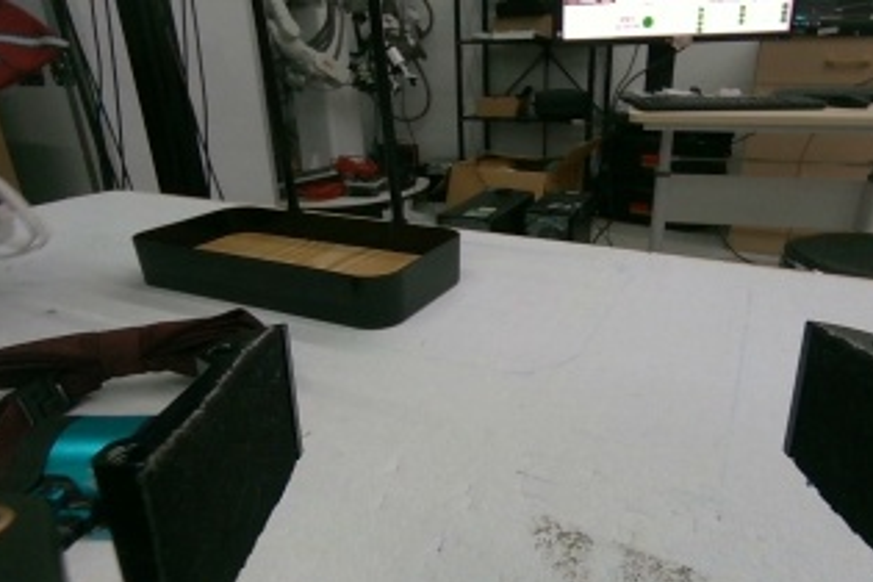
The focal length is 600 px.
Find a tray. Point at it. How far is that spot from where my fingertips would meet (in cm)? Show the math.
Where the fingertips would meet: pixel (527, 366), depth ≈ 11.2 cm
Tray: pixel (300, 248), depth ≈ 42.4 cm
Forward = object depth - fingertip depth = 42.4 - 11.2 = 31.2 cm
Right of the fingertips ≈ -13.5 cm
Down from the fingertips ≈ -6.5 cm
Total distance = √(forward² + right² + down²) = √(31.2² + (-13.5)² + (-6.5)²) = 34.6 cm
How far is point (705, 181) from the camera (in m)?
1.808
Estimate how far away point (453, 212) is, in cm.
175.5
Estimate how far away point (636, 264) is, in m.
0.412
